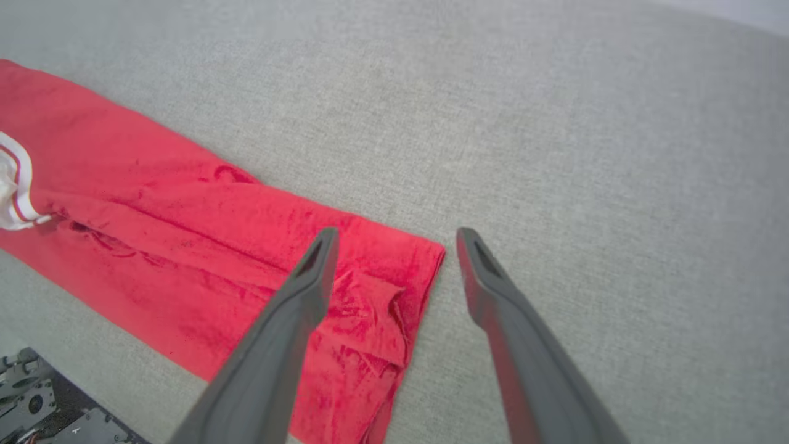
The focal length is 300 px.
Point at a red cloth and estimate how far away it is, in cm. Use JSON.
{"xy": [174, 241], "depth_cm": 20.3}
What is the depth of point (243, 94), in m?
0.255
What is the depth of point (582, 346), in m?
0.170
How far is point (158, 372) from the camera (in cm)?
19.8
